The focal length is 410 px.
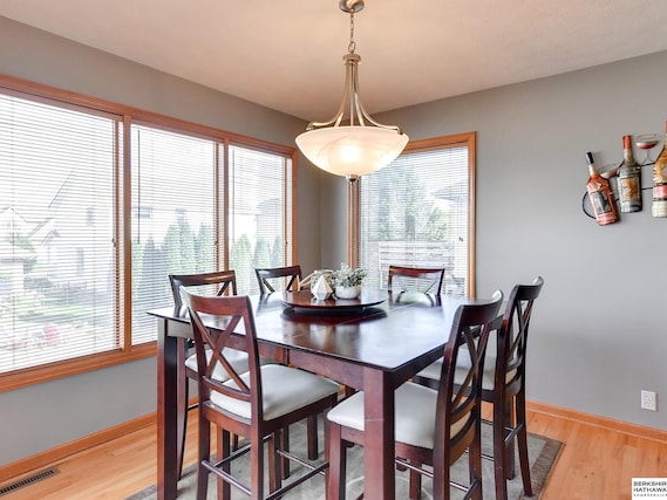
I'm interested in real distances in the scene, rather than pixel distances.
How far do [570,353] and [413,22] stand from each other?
2.45 meters

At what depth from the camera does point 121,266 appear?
2.74m

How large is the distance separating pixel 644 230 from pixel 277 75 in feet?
8.88

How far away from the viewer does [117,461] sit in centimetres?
239

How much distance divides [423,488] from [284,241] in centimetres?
246

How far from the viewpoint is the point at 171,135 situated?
3043mm

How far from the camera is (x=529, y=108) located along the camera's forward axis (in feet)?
10.0

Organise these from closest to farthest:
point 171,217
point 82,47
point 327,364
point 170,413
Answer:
point 327,364 → point 170,413 → point 82,47 → point 171,217

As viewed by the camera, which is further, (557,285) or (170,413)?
(557,285)

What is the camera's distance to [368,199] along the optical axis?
401cm

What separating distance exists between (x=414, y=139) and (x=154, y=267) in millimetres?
2381

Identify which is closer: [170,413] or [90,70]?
[170,413]

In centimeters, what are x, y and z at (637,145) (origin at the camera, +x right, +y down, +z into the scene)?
(197, -68, 262)

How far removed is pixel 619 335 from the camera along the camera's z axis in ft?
8.88

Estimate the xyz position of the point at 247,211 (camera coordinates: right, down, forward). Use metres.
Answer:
(-0.75, -0.34, 3.62)

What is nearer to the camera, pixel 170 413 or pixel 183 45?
pixel 170 413

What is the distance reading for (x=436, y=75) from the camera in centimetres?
296

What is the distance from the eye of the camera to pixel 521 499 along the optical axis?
1.99 m

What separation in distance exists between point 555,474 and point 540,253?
148 centimetres

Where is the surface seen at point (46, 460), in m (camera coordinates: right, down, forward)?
(-1.64, 1.20, 2.36)

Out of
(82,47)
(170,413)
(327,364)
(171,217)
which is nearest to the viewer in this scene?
(327,364)

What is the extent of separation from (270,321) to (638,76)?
110 inches

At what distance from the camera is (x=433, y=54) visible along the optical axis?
2.62 metres
